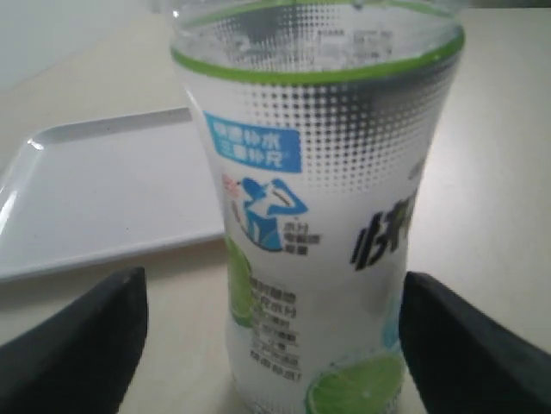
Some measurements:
The gap between the jaw tips and the bottle is about 66 millimeters.
Along the gripper's pointing direction, the tray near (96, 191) lies ahead of the fingertips by 169 millimeters.
To be in line with the tray, the fingertips should slide 122 millimeters to the left.
